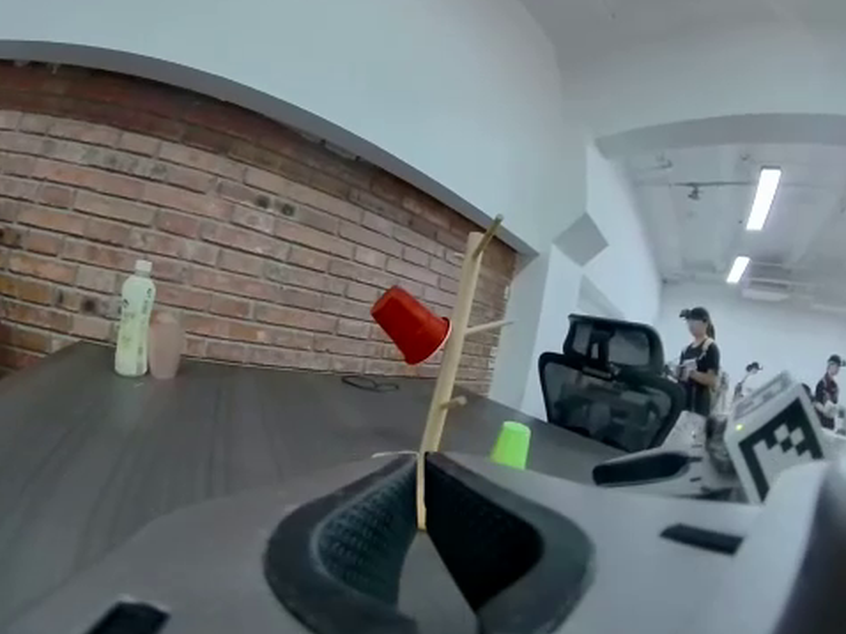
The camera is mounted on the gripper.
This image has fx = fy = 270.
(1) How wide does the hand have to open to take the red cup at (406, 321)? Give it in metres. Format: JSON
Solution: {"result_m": 0.051}
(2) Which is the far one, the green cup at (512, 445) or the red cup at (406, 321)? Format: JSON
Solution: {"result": "green cup"}
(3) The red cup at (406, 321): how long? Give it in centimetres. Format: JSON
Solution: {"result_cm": 8.6}
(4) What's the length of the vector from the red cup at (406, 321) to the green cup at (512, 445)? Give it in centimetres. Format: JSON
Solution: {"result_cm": 28.7}
